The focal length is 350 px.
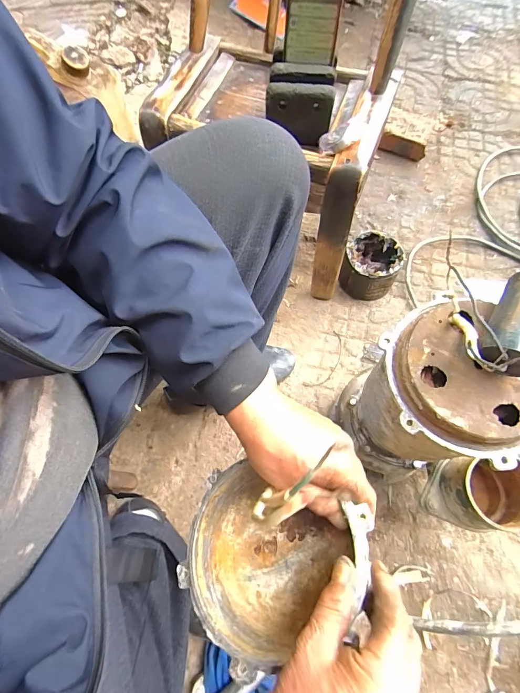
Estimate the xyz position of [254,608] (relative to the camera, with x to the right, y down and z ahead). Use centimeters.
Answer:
(-0.6, 26.2, 35.1)

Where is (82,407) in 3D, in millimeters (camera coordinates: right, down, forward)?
(-137, 47, 270)

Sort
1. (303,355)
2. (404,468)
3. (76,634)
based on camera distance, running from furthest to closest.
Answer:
(303,355)
(404,468)
(76,634)

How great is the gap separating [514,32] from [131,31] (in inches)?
50.63

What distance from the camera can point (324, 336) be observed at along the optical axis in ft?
2.515

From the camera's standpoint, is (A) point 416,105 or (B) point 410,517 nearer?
(B) point 410,517

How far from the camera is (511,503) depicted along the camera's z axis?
20.03 inches

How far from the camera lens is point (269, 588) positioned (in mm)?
356

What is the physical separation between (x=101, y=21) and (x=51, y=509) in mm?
1522

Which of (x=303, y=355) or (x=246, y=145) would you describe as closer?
(x=246, y=145)

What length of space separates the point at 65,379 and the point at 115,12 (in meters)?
1.492

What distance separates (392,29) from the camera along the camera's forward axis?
0.522 metres

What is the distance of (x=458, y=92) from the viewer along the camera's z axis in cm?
107.3

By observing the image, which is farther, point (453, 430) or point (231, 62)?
point (231, 62)

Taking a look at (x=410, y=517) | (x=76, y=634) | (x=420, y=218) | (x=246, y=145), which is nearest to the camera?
(x=76, y=634)

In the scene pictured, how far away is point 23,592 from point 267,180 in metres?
0.360

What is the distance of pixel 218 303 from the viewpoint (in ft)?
0.908

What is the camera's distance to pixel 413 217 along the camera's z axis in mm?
894

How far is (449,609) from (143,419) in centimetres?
62.0

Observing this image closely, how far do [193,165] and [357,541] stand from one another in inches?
14.10

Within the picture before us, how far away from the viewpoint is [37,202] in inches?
8.04

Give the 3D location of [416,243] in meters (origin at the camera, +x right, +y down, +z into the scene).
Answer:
(0.374, -0.247, 0.838)

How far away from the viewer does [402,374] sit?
0.343m
